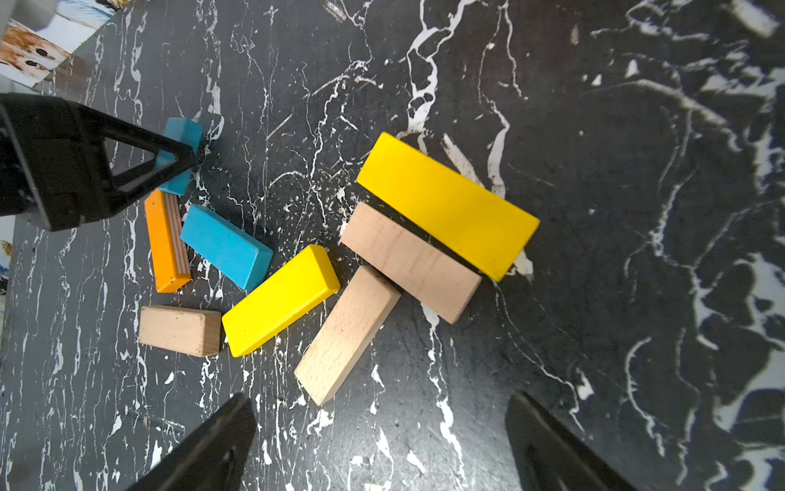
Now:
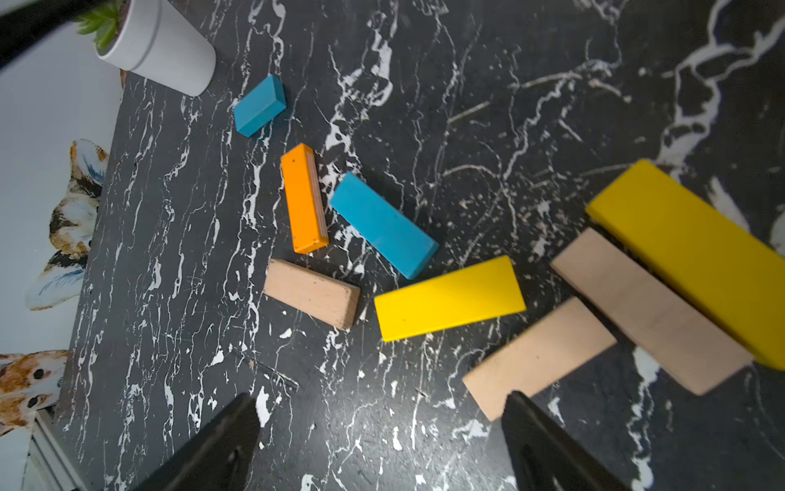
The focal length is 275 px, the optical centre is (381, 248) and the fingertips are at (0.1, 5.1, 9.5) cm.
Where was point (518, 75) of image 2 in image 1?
[308, 86]
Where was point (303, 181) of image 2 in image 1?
[161, 221]
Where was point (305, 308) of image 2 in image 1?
[173, 346]
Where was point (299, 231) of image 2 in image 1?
[160, 272]
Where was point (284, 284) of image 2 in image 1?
[153, 327]
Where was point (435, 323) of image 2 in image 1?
[270, 325]
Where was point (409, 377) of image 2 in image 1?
[268, 386]
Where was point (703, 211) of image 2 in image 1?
[424, 163]
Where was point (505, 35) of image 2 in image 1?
[295, 55]
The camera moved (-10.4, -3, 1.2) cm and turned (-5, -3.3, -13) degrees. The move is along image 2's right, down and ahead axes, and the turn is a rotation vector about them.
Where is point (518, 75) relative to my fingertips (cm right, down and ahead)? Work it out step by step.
In image 1: (308, 86)
Lens distortion: small
With the camera's turn undone = (308, 86) rotated by (5, 3.3, 13) degrees = (364, 42)
Disparity in x = 364 - 518 = -154 px
Pixels from centre = 364 - 381 = -17 px
Depth = (focal length * move right - pixels from centre * move ahead) / disparity = (275 * (-10.4) - (-17) * 1.2) / (-154) = (-2860 - (-20.4)) / (-154) = -2839.6 / (-154) = 18.4 cm
Right of the camera ≈ 9.2 cm
Down from the camera ≈ -10.8 cm
From the fingertips = (right, down, depth) - fingertips = (9.2, -10.8, 18.4) - (0.1, 5.1, 9.5) = (9.1, -15.9, 8.9) cm
Would the fingertips close on that exact spot? no
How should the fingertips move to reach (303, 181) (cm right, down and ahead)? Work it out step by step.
In image 1: (161, 221)
Lens distortion: small
With the camera's turn undone = (161, 221) rotated by (5, 3.3, 13) degrees = (196, 152)
Disparity in x = 196 - 303 = -107 px
Pixels from centre = 196 - 381 = -185 px
Depth = (focal length * move right - pixels from centre * move ahead) / disparity = (275 * (-10.4) - (-185) * 1.2) / (-107) = (-2860 - (-222)) / (-107) = -2638 / (-107) = 24.7 cm
Right of the camera ≈ -6.9 cm
Down from the camera ≈ -5.6 cm
From the fingertips = (right, down, depth) - fingertips = (-6.9, -5.6, 24.7) - (0.1, 5.1, 9.5) = (-7.0, -10.7, 15.2) cm
Would the fingertips close on that exact spot? no
